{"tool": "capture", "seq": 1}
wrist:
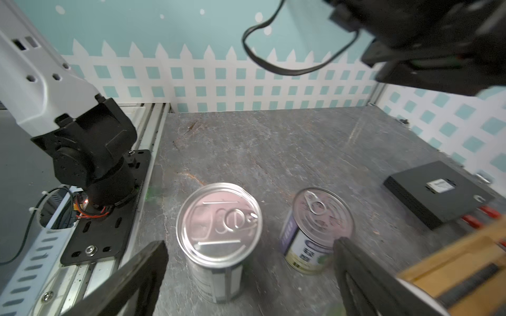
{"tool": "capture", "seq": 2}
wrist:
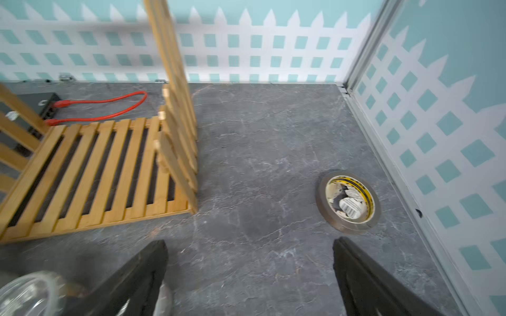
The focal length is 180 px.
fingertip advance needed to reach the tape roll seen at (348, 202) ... 17.4 cm
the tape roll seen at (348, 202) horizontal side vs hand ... Right
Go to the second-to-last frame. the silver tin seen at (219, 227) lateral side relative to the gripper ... Left
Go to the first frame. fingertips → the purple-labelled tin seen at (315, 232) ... 13.2 cm
